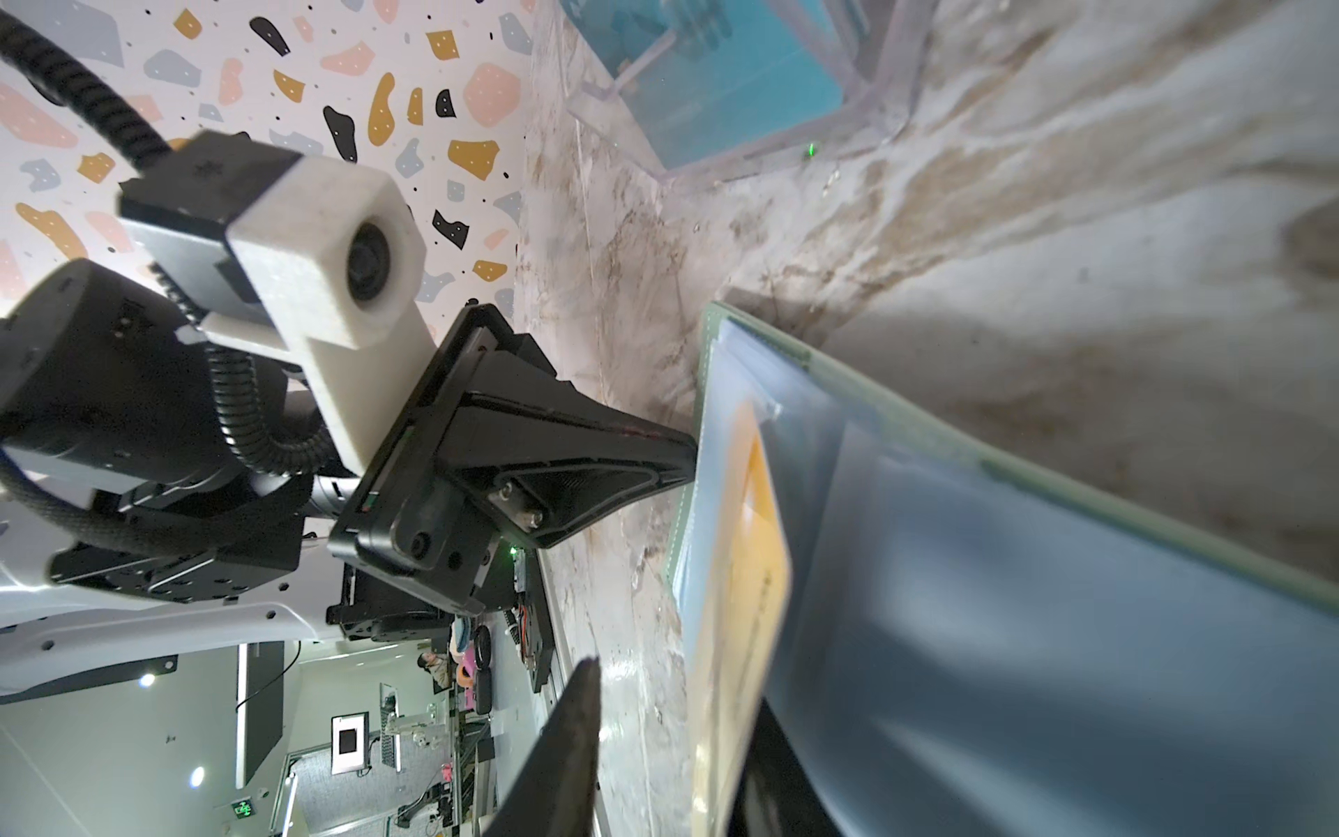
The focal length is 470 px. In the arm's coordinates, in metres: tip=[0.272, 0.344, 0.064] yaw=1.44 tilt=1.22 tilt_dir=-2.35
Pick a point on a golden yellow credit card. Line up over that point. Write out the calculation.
Golden yellow credit card: at (713, 719)
Spot straight below the gripper: (769, 658)
Error right in the image ≈ 0.011 m, after correcting for the viewing angle (in raw pixels, the point is left of the landing spot)
Error up in the image ≈ -0.005 m
Image right, in the arm's axes = (cos(yaw), sin(yaw)) = (cos(1.44), sin(1.44)) = (0.130, 0.991)
Image up, in the arm's axes = (-sin(yaw), cos(yaw)) = (-0.991, 0.130)
Move = error right · image right + error up · image up = 0.011 · (0.130, 0.991) + (-0.005) · (-0.991, 0.130) = (0.006, 0.010) m
Target = tip + move = (0.272, 0.344) + (0.006, 0.010) = (0.278, 0.354) m
Length of the move = √(0.006² + 0.010²) = 0.012 m
Lined up to begin with (within 0.02 m)? 0.012 < 0.02, so yes
